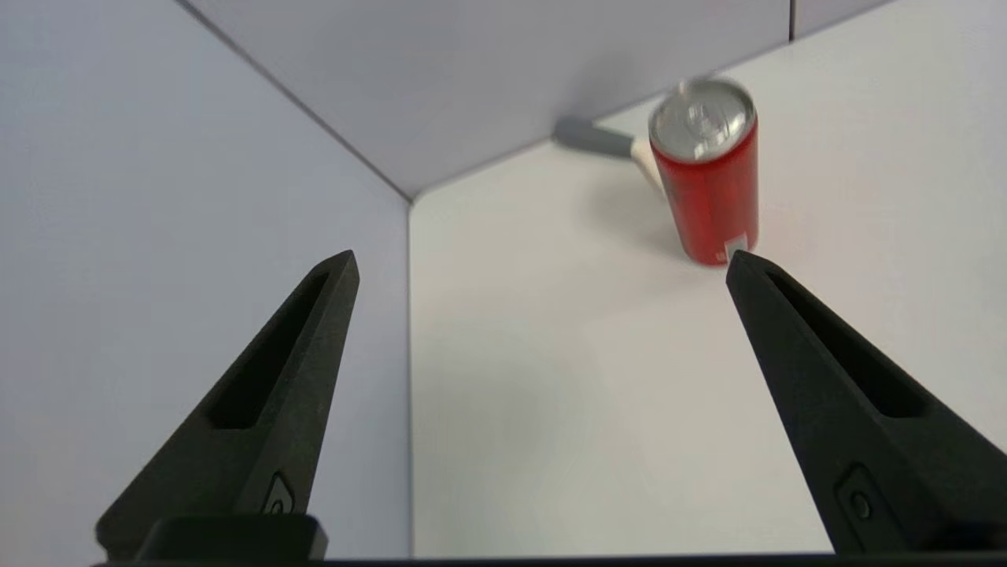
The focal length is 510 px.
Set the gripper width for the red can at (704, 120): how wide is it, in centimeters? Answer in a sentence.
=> Measured across, the red can at (704, 120) comes to 5.8 centimeters.
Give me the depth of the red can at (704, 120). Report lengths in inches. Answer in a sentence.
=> The camera sees the red can at (704, 120) at a depth of 11.2 inches.
